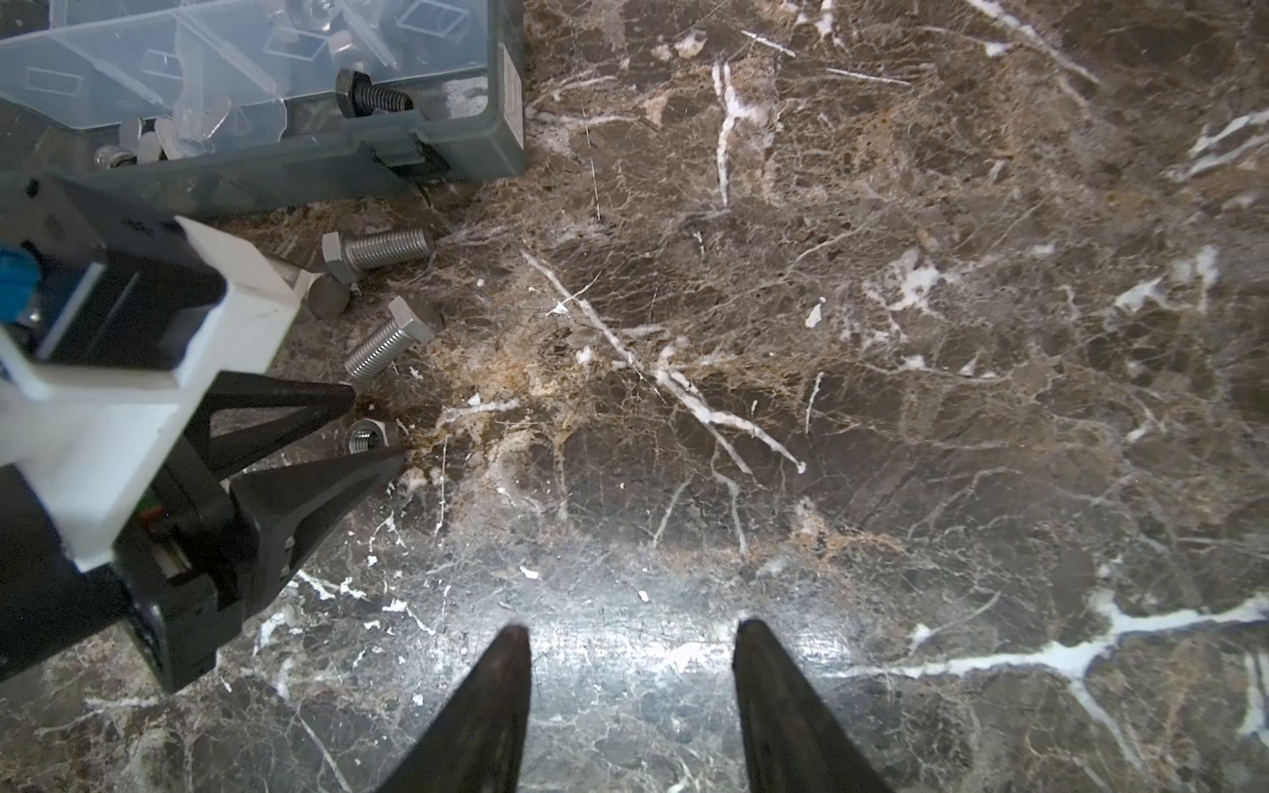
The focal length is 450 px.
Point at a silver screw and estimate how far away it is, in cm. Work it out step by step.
Pixel: (416, 323)
Edge pixels: (359, 381), (426, 303)
Span in the image = √((426 - 359)² + (381 - 303)²) = 103 px
Real span ≈ 5.3 cm
Distance = focal length × real span / span in the image = 450 × 5.3 / 103 = 23.2 cm
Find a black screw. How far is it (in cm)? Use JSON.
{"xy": [363, 97], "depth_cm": 23.4}
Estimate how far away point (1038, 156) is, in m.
0.20
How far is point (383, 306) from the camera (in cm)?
24.4
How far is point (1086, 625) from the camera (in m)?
0.19
